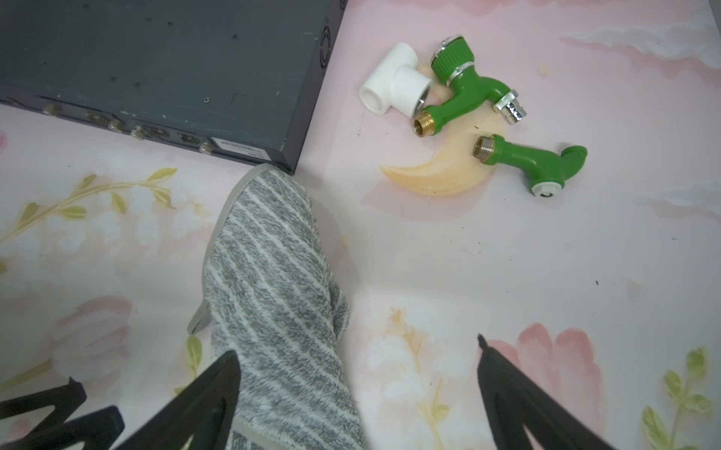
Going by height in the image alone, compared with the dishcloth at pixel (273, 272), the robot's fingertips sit lower.
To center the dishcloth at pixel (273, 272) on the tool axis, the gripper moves 2.4 inches left and 0.9 inches down.
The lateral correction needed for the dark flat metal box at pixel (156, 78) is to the left.
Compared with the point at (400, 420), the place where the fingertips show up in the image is higher.
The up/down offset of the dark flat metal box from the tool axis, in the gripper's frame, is 3.7 inches up.
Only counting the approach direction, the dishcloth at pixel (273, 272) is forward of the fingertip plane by 3.3 inches.
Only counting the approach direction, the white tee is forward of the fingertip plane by 8.4 inches.
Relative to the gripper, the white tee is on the right.
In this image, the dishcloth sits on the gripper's left.
